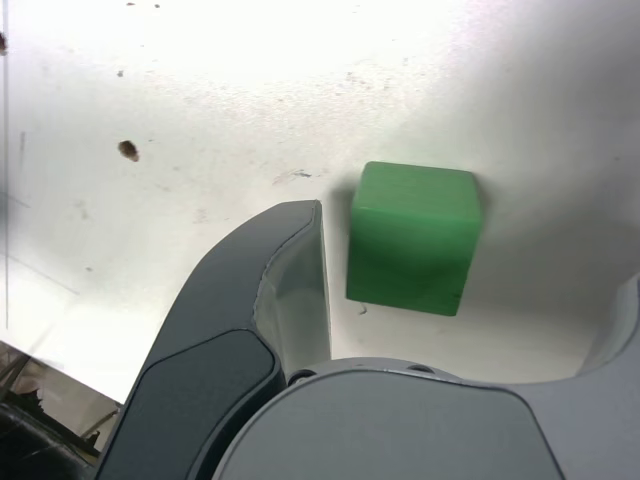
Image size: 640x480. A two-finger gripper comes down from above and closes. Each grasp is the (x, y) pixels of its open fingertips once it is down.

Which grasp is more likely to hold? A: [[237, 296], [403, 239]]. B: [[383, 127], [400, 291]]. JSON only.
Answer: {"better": "B", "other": "finger_hits_object"}

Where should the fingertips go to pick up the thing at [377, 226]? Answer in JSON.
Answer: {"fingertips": [[333, 211], [495, 229]]}

